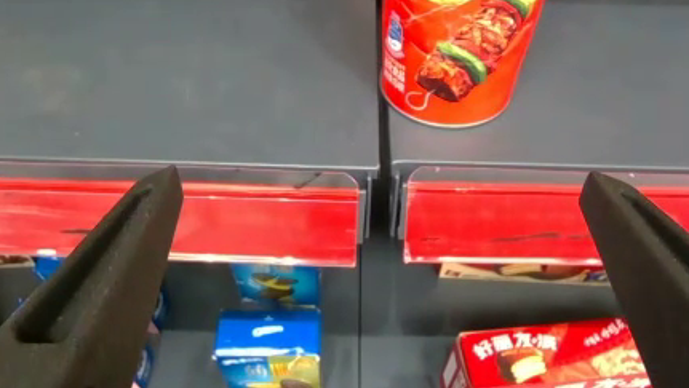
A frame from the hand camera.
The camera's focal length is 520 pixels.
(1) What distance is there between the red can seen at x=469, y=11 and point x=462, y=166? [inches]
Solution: 2.5
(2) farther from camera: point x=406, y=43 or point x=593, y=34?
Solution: point x=593, y=34
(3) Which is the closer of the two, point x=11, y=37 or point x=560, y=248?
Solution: point x=560, y=248
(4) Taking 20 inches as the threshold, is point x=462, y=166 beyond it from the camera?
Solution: nope
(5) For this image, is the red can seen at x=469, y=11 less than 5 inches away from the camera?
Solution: nope
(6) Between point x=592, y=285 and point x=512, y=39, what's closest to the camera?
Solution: point x=512, y=39
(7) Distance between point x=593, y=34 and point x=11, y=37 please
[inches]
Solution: 12.7
